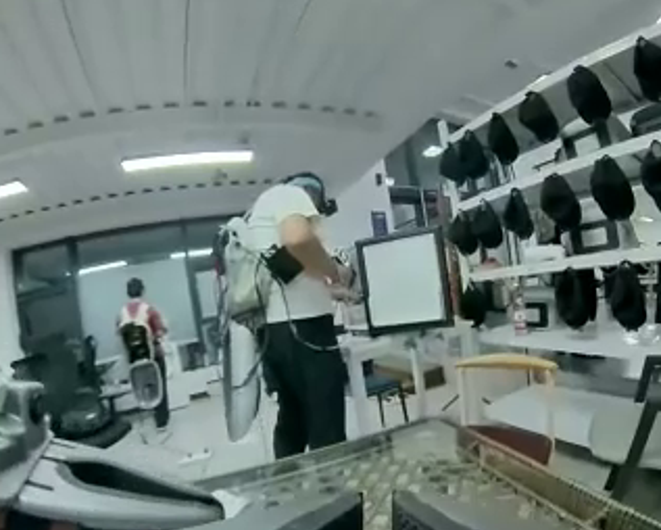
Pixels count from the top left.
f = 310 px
camera-to-point at (178, 119) minus camera-to-point at (272, 309)? [feet] Leave out the unit.
=> 5.0
How far from the camera would you say the point at (101, 299) is? [feet] Leave out the unit.
=> 13.4
What's the z-distance of the point at (109, 161) from the camera? [feet] Leave out the unit.
=> 10.5
Of the point at (532, 295) and the point at (347, 215), which lies nearer to the camera?
=> point at (532, 295)
What is the distance between the camera and the point at (284, 167)? [feet] Leave out the unit.
=> 13.8
